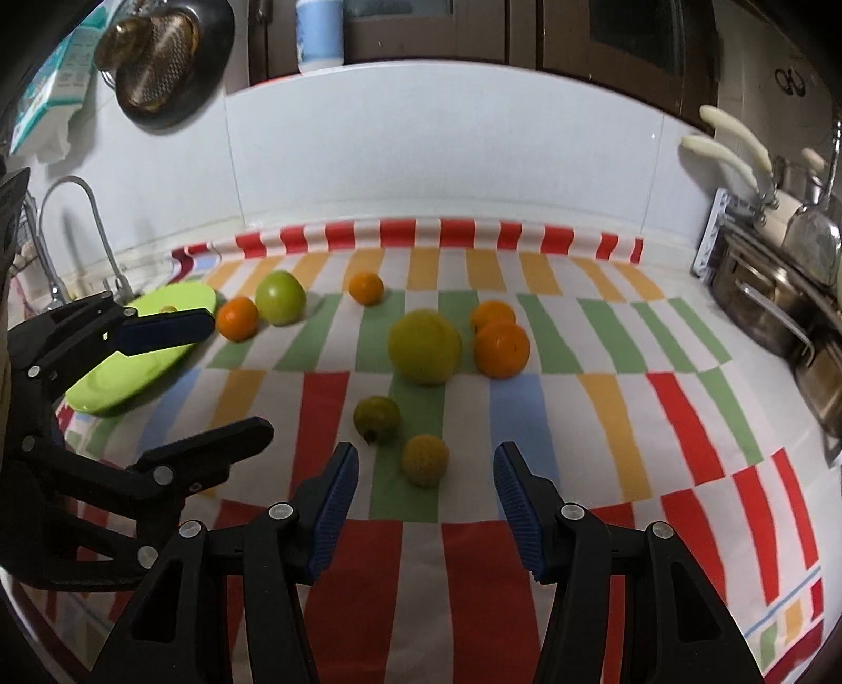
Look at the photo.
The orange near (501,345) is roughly 3.9 centimetres across.
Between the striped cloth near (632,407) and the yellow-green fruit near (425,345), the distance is 16.3 centimetres.
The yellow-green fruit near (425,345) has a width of 5.0 centimetres.
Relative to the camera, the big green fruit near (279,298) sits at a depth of 25.7 centimetres.
